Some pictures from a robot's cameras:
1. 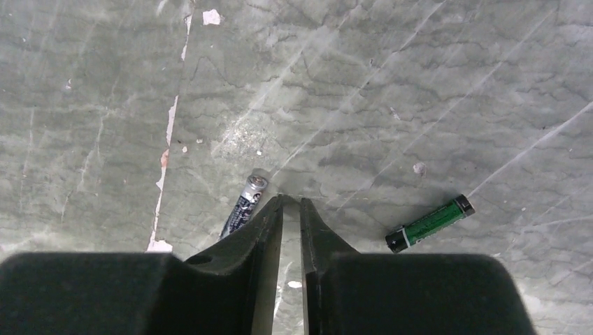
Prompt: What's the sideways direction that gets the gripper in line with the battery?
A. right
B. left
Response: A

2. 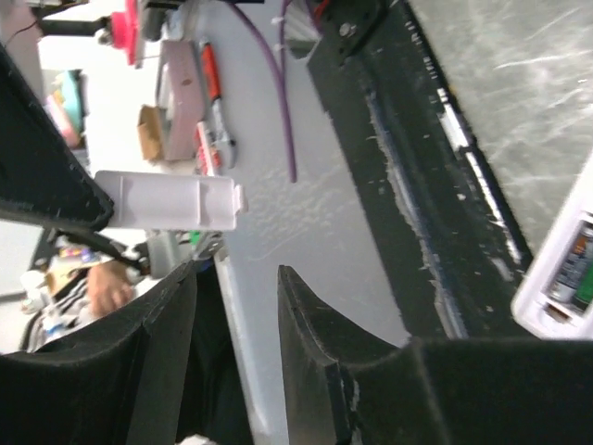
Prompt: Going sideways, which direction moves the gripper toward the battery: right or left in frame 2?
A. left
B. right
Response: B

